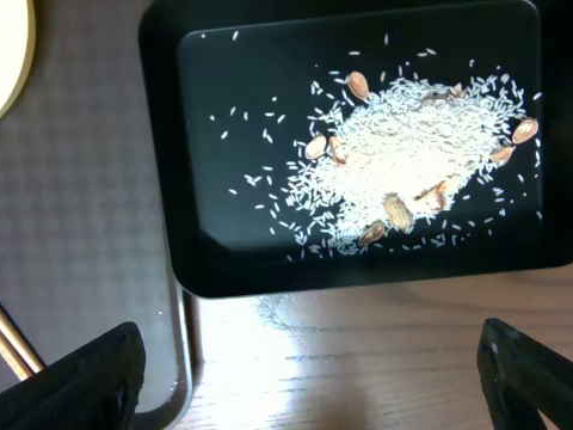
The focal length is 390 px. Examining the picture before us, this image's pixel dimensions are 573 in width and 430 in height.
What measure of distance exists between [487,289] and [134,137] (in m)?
0.283

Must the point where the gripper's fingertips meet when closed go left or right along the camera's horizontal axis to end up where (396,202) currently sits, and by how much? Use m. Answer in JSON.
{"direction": "right", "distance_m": 0.074}

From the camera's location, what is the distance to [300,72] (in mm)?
265

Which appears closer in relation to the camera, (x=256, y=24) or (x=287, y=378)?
(x=256, y=24)

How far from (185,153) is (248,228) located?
0.069 m

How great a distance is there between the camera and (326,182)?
275 mm

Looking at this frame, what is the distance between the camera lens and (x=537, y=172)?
0.877ft

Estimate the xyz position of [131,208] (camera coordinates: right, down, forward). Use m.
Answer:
(-0.112, -0.005, 0.285)

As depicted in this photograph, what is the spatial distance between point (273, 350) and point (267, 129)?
0.548ft

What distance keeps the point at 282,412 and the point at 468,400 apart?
0.487 ft

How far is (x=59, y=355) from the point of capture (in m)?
0.306

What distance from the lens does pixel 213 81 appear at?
10.60 inches

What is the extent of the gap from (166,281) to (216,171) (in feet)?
0.297

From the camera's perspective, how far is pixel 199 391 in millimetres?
309

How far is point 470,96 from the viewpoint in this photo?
10.27 inches

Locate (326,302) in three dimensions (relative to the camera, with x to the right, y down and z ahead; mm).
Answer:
(31, 66, 293)

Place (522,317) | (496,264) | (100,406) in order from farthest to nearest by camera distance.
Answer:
(522,317), (496,264), (100,406)

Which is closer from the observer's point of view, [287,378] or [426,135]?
[426,135]

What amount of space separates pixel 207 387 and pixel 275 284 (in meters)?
0.110

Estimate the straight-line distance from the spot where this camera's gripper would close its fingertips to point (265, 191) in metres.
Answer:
0.192

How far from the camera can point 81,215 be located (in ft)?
0.944

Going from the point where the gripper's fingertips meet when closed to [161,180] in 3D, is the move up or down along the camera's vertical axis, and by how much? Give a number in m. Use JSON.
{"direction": "up", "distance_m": 0.055}

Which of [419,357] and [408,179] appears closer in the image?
[408,179]

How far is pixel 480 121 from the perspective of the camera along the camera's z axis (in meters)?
0.262

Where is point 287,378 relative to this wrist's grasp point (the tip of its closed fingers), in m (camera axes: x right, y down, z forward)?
(-0.003, 0.093, 0.209)

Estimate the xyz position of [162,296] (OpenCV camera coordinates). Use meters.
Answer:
(-0.092, 0.061, 0.294)

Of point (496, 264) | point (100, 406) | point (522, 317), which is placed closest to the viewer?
point (100, 406)
